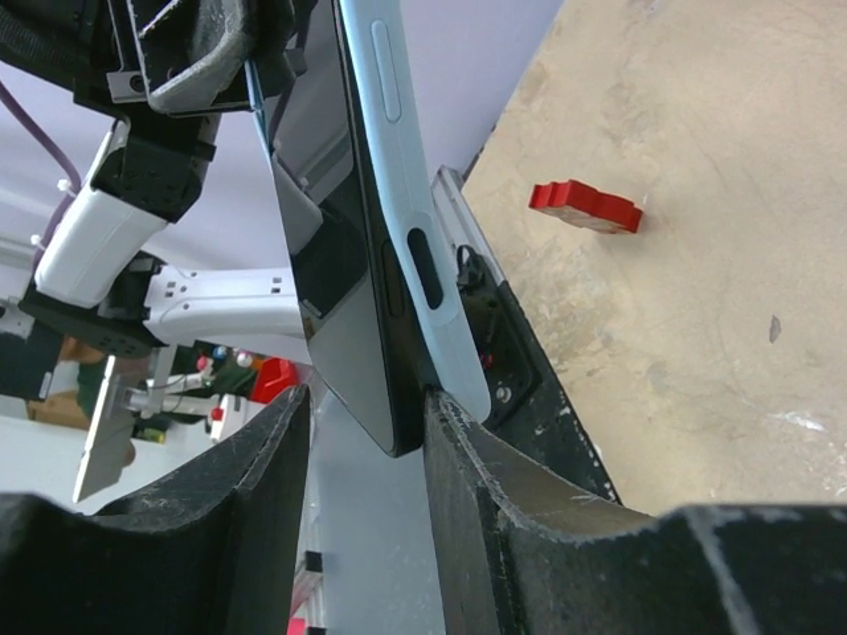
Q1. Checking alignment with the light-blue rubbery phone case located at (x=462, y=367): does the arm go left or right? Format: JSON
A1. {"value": "right"}

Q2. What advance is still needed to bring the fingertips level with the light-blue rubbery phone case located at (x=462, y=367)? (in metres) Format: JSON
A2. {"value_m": 0.014}

